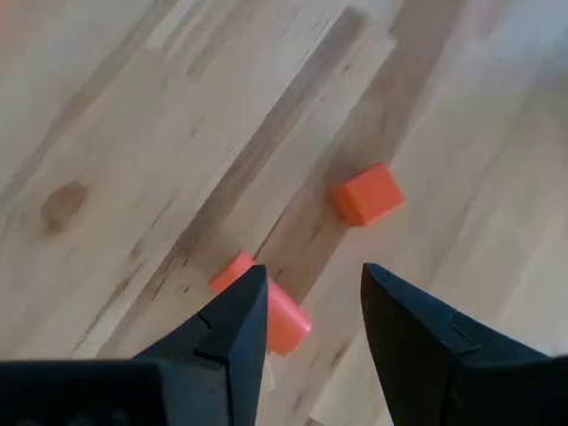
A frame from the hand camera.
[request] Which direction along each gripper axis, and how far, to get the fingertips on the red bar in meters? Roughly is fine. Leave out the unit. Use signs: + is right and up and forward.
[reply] [-0.01, -0.08, 0.09]
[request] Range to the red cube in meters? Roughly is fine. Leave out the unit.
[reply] 0.24
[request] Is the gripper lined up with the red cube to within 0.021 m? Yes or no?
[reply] No.
